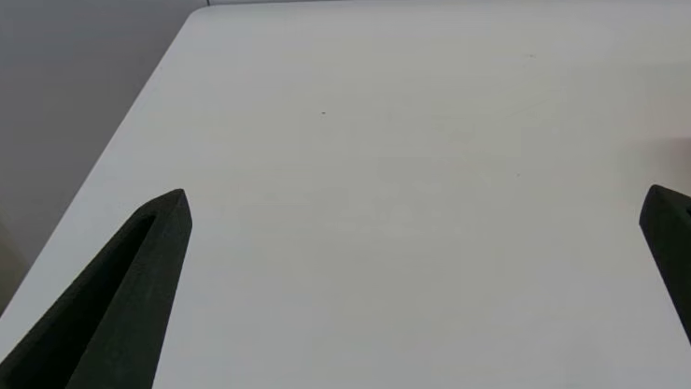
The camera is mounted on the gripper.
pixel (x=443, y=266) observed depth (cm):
37.8
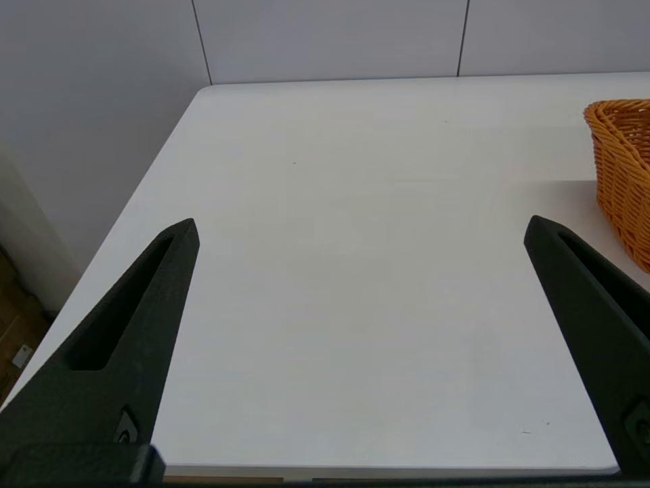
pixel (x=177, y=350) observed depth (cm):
33.1
